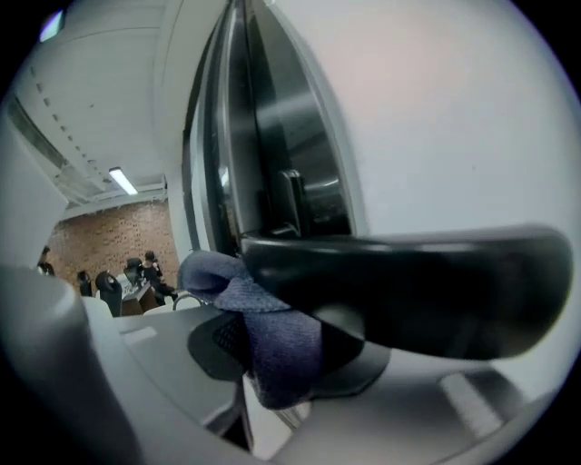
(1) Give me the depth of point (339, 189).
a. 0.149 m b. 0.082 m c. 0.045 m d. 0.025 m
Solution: b
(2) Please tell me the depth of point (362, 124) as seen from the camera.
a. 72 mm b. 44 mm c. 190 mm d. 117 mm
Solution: a
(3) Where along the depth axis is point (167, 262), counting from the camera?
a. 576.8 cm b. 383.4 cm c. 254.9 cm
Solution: c
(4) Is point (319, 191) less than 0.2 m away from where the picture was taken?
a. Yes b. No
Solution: a
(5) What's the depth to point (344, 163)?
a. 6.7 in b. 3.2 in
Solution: b
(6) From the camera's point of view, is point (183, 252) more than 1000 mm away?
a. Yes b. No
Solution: a
